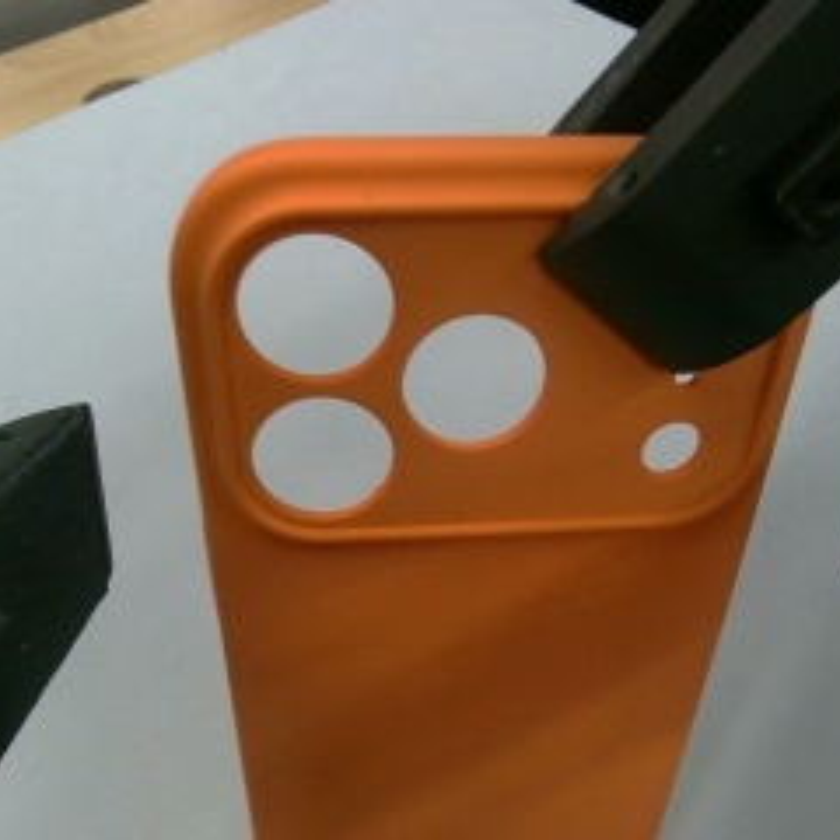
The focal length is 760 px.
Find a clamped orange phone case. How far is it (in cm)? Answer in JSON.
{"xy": [474, 621], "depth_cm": 8.9}
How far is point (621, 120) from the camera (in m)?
0.07
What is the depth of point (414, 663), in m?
0.09
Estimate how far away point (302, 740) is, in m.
0.10
